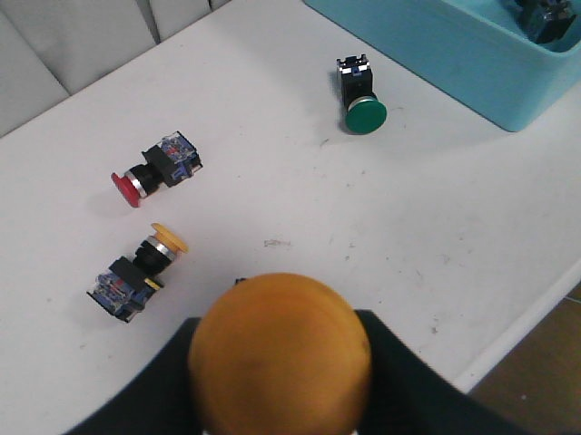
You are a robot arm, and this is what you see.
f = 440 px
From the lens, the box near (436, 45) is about 38.8 centimetres away.
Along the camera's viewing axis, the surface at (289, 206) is 38.6 centimetres out.
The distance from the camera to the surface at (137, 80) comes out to 46.5 centimetres.
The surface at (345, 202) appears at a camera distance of 38.9 centimetres.
